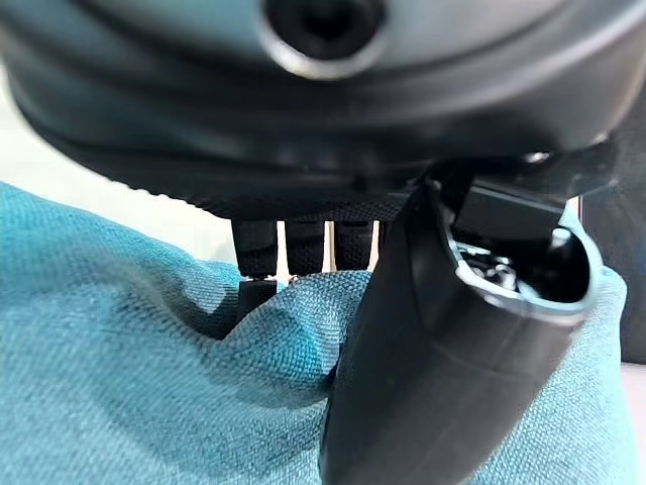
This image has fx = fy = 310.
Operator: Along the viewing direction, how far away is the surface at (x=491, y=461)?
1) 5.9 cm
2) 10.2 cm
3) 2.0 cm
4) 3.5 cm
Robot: 2) 10.2 cm
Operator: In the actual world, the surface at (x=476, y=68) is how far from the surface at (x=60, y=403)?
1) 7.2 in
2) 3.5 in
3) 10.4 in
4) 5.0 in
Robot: 4) 5.0 in
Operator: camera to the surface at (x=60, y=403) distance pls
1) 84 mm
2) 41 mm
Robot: 1) 84 mm
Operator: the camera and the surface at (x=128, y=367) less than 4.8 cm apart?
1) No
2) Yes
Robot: 1) No
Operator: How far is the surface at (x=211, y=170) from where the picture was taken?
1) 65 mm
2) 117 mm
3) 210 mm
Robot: 1) 65 mm
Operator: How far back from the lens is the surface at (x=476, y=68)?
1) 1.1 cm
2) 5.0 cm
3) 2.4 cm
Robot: 2) 5.0 cm
